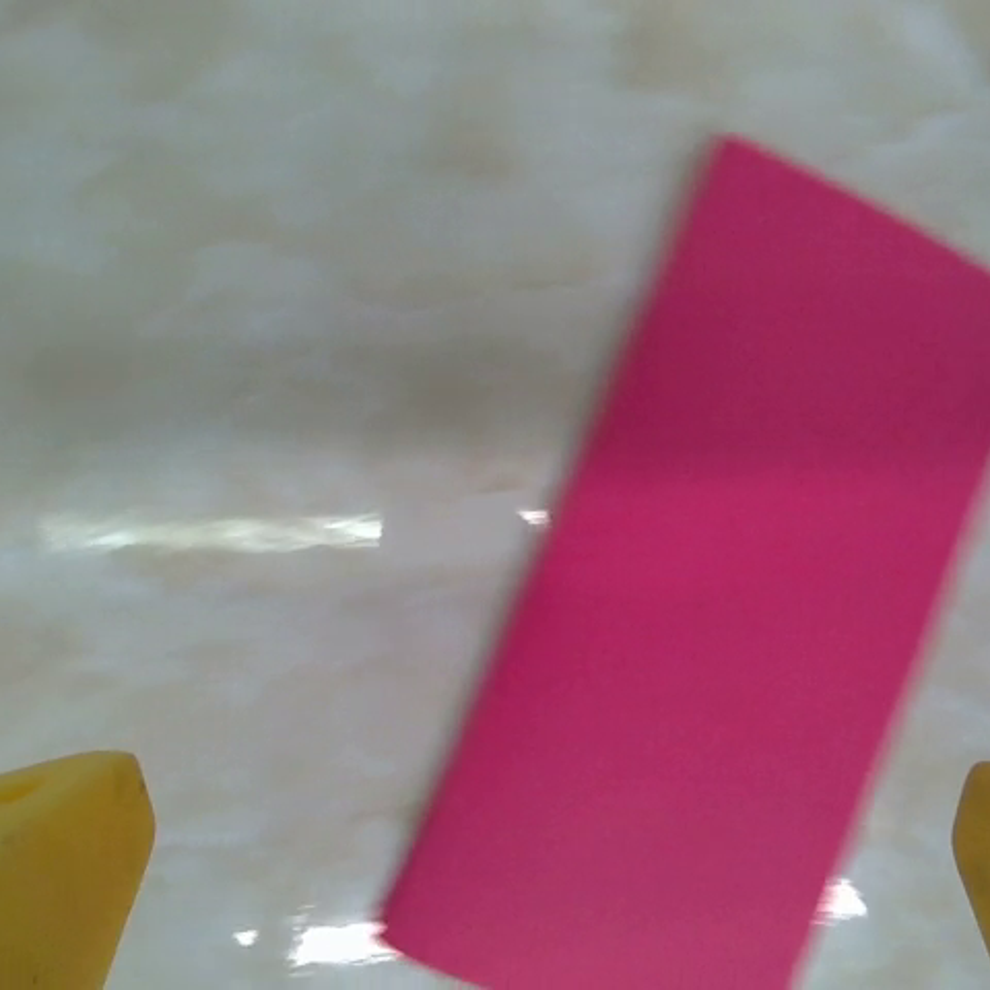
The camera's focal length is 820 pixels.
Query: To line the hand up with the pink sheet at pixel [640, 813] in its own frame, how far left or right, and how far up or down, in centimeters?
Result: Go 2 cm right and 7 cm down.
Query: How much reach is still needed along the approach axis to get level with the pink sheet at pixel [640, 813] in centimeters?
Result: Around 7 cm forward.
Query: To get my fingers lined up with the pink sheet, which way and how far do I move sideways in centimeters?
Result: 2 cm right or so.
